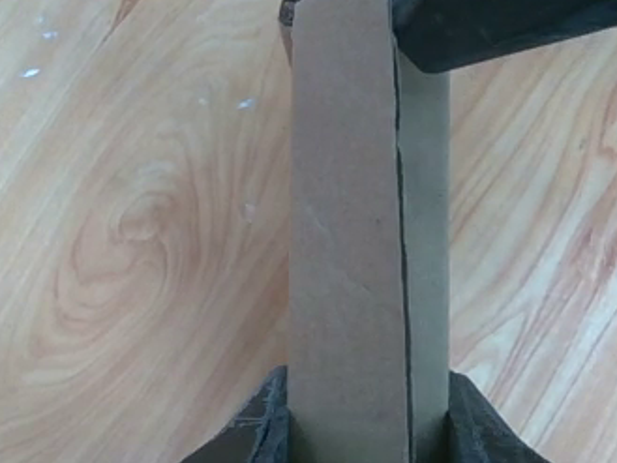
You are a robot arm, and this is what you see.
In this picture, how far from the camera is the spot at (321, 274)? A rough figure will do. 118 mm
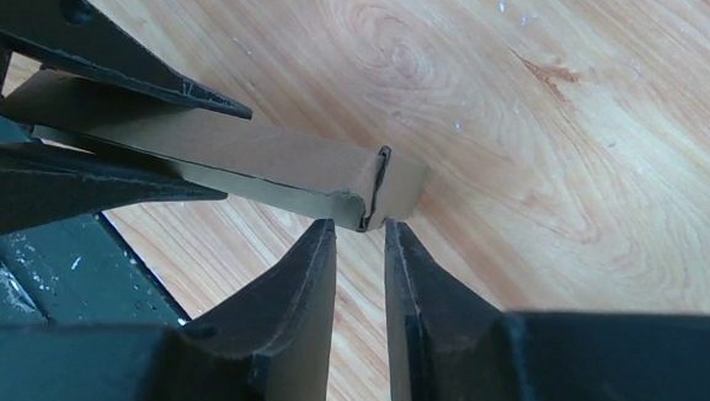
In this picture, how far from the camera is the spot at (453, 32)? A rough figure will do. 226 mm
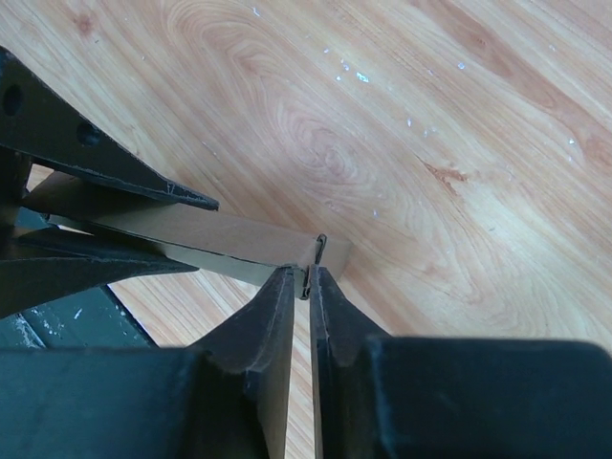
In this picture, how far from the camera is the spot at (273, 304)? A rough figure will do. 103 mm
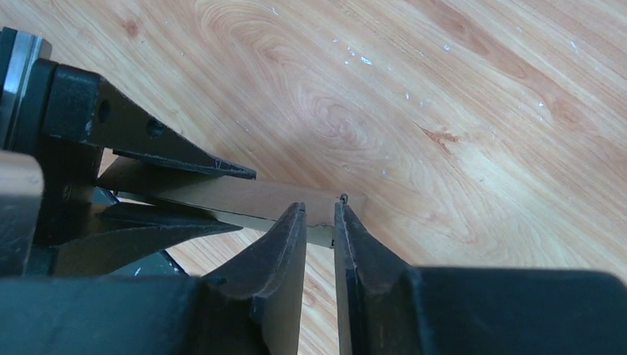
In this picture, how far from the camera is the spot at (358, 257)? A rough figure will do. 89 mm
